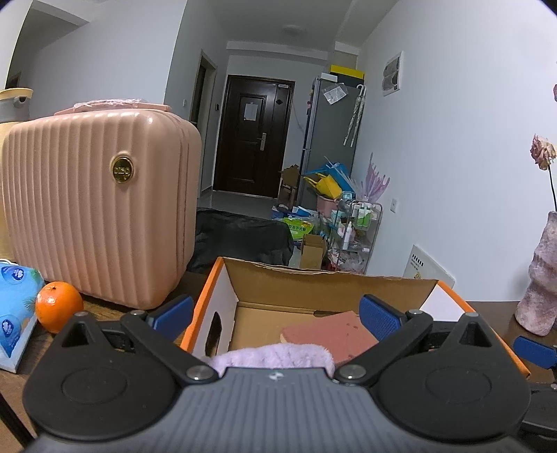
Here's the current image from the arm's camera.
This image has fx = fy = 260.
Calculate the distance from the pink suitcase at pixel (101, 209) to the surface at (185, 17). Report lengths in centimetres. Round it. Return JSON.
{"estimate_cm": 281}

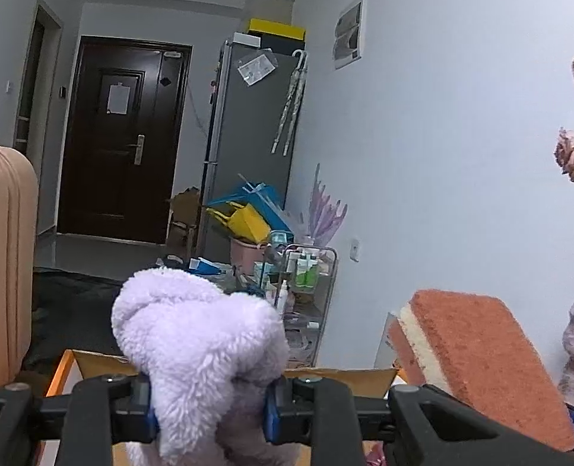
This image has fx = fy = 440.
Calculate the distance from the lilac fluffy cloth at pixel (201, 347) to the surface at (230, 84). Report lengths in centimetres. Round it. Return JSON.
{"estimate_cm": 289}

